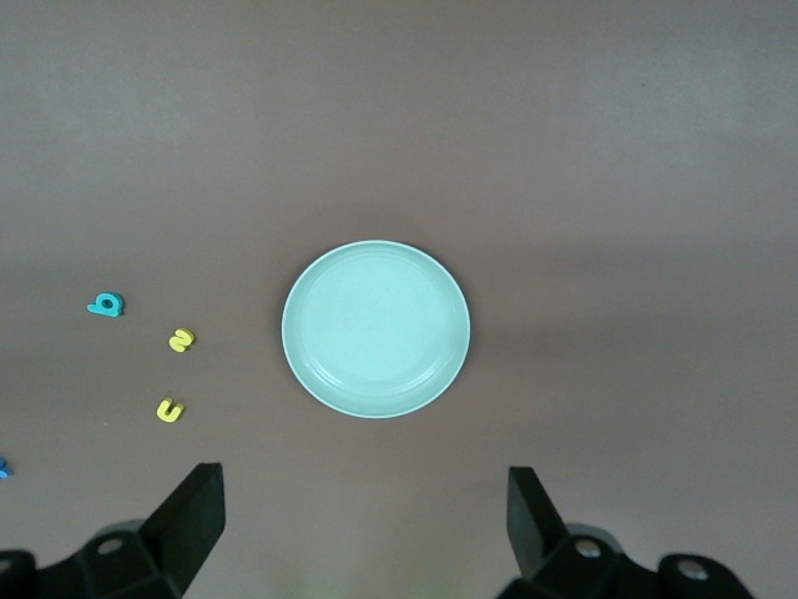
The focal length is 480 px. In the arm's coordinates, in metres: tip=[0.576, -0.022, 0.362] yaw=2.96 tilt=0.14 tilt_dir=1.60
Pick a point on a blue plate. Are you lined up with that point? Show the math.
Blue plate: at (375, 315)
Where the gripper would land: (378, 274)
Offset right in the image ≈ -0.004 m
Offset up in the image ≈ -0.045 m
Image right, in the arm's axes = (cos(yaw), sin(yaw)) = (cos(2.96), sin(2.96)) = (-0.984, 0.181)
Image up, in the arm's axes = (-sin(yaw), cos(yaw)) = (-0.181, -0.984)
Move = offset right * image right + offset up * image up = -0.004 * (-0.984, 0.181) + (-0.045) * (-0.181, -0.984) = (0.012, 0.044) m
New position = tip + move = (0.576, -0.022) + (0.012, 0.044) = (0.588, 0.022) m
Length of the move = sqrt(0.012^2 + 0.044^2) = 0.046 m
Lined up (within 0.02 m)? 0.046 >= 0.02, so no
